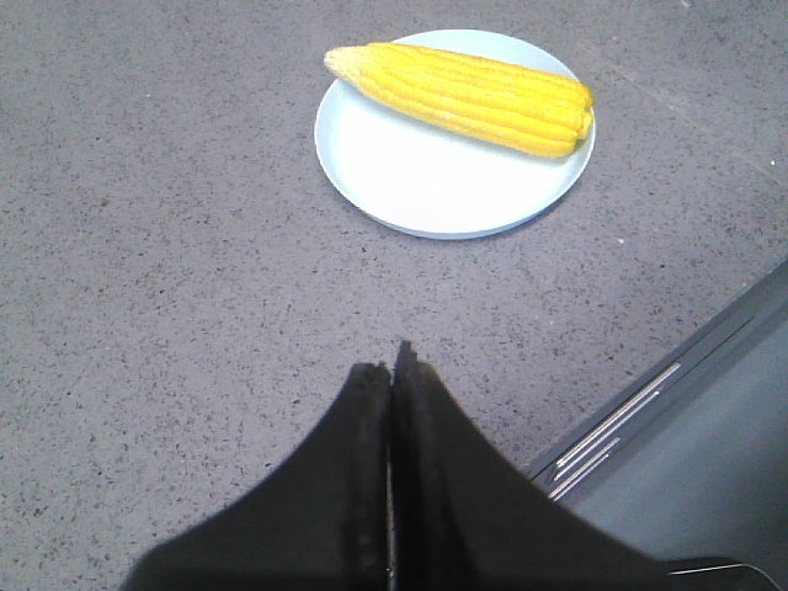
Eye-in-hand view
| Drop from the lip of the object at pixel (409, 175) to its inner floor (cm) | 1.6 cm |
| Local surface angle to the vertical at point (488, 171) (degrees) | 89° |
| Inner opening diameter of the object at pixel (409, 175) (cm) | 17.6 cm |
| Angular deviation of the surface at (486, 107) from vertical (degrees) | 37° |
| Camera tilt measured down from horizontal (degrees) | 60° |
